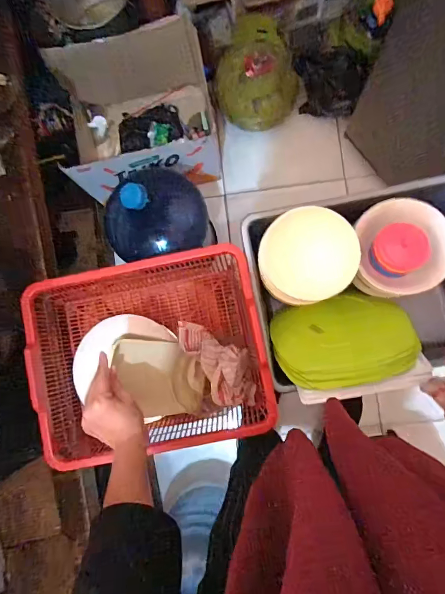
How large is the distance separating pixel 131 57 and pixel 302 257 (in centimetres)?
108.5

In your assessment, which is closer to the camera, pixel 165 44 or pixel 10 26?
pixel 10 26

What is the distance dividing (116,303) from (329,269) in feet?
1.331

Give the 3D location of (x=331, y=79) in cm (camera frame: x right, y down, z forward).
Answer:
(33.2, -66.3, 117.1)

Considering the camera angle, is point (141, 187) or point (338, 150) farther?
point (338, 150)

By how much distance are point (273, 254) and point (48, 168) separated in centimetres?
88.1

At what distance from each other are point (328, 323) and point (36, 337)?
494mm

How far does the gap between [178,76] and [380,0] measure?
2.177ft

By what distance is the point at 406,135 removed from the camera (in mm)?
1132

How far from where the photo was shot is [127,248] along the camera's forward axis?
1.035m

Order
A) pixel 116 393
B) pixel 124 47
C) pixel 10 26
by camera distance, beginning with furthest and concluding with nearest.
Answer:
pixel 124 47, pixel 10 26, pixel 116 393

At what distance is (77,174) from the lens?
3.572 feet

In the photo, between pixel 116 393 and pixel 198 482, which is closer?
pixel 116 393

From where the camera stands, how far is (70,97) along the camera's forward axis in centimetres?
126.0

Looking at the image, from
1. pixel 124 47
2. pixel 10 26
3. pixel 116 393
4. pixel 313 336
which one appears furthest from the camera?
pixel 124 47

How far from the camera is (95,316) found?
74.7 cm

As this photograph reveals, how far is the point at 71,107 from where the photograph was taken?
126.5 cm

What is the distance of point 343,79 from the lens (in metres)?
1.153

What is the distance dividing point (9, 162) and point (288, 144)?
861 millimetres

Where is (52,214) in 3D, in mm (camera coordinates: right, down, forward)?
(-525, -255, 1186)

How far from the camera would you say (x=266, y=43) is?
42.68 inches

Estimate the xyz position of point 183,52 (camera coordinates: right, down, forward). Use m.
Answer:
(-0.133, -0.825, 1.297)

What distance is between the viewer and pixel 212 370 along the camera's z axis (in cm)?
66.5
